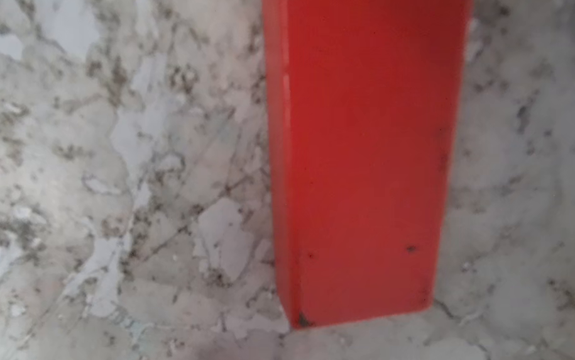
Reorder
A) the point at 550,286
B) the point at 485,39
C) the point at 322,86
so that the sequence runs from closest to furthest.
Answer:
the point at 322,86 < the point at 485,39 < the point at 550,286

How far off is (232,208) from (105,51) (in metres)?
0.037

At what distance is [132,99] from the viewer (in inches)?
3.05

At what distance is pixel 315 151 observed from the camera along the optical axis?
73 millimetres

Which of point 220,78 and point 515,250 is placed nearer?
point 220,78

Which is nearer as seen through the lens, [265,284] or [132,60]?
[132,60]

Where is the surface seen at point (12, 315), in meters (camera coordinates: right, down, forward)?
(-0.062, 0.028, 0.084)

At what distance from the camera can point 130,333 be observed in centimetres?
9.2

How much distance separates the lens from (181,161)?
0.083m

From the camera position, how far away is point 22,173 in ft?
0.249

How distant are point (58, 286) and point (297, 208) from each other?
5.5 cm

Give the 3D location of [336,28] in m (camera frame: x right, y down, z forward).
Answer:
(0.006, -0.021, 0.069)

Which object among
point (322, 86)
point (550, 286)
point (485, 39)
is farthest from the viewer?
point (550, 286)

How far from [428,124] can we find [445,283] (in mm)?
46

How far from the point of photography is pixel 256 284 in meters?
0.096

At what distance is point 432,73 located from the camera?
75 mm

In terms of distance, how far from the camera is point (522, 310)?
116 millimetres

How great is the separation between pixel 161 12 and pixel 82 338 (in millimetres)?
69

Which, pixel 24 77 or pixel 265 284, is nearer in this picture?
pixel 24 77

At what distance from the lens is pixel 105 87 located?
0.076 metres

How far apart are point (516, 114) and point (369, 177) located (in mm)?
39

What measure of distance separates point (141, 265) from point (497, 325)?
9.1 centimetres

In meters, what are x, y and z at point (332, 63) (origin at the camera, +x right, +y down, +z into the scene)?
(0.006, -0.016, 0.070)
